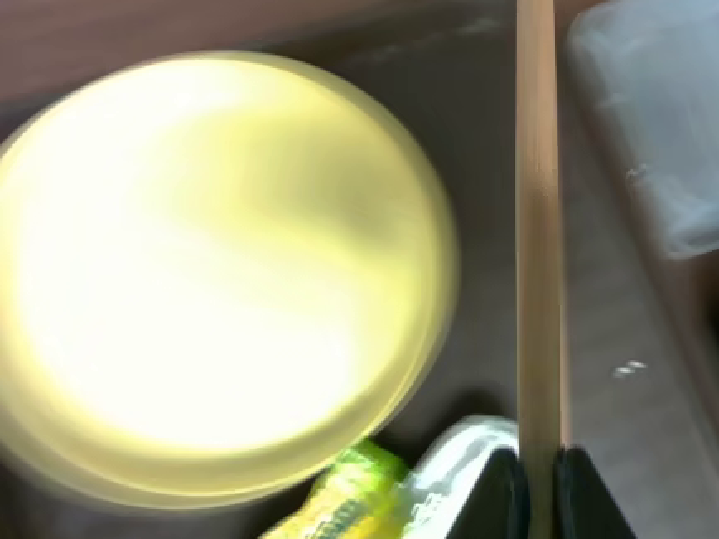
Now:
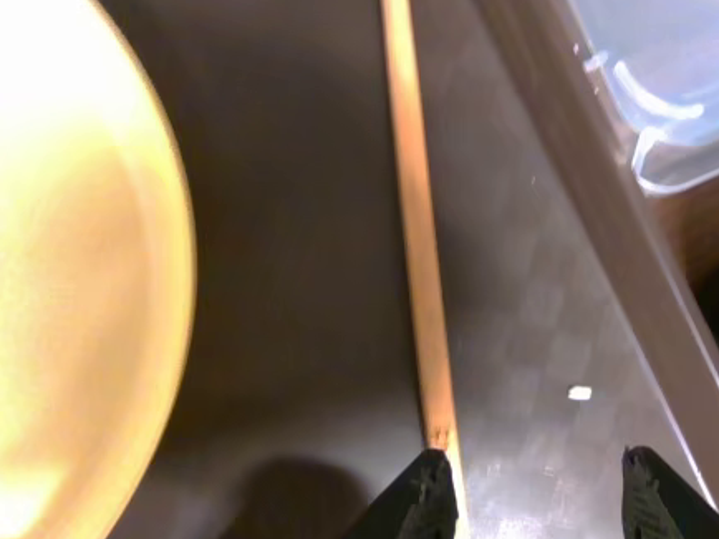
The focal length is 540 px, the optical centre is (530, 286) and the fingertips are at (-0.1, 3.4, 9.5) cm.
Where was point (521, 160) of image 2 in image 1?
[599, 235]
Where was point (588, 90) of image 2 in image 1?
[640, 196]
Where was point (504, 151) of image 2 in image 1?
[591, 228]
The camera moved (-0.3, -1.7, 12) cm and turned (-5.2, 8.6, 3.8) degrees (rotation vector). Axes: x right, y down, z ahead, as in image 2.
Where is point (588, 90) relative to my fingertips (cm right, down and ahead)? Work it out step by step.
Match in image 1: (640, 196)
Lens distortion: small
Without the rotation = (640, 196) rotated by (5.2, -8.6, -3.8) degrees = (551, 142)
Disparity in y = 142 - 90 = 52 px
Pixels from centre = 142 - 286 = -144 px
Depth = (focal length · move down - pixels from centre · move ahead) / disparity = (540 · (-1.7) - (-144) · 12) / 52 = (-918 - (-1728)) / 52 = 810 / 52 = 15.6 cm
Right of the camera = (x - centre x) · depth / focal length = (588 - 530) · 15.6 / 540 = 1.7 cm
Down from the camera = (y - centre y) · depth / focal length = (90 - 286) · 15.6 / 540 = -5.7 cm
From the fingertips = (right, down, depth) - fingertips = (1.7, -5.7, 15.6) - (-0.1, 3.4, 9.5) = (1.8, -9.1, 6.1) cm
Between the fingers? no
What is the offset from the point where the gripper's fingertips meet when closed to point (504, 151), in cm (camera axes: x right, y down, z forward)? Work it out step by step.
Match in image 1: (591, 228)
Lens distortion: small
Without the rotation = (591, 228) rotated by (5.2, -8.6, -3.8) degrees = (504, 177)
Disparity in y = 177 - 151 = 26 px
Pixels from centre = 177 - 286 = -109 px
Depth = (focal length · move down - pixels from centre · move ahead) / disparity = (540 · (-1.7) - (-109) · 12) / 26 = (-918 - (-1308)) / 26 = 390 / 26 = 15.0 cm
Right of the camera = (x - centre x) · depth / focal length = (504 - 530) · 15.0 / 540 = -0.7 cm
Down from the camera = (y - centre y) · depth / focal length = (151 - 286) · 15.0 / 540 = -3.8 cm
From the fingertips = (right, down, depth) - fingertips = (-0.7, -3.8, 15.0) - (-0.1, 3.4, 9.5) = (-0.6, -7.2, 5.5) cm
Between the fingers? no
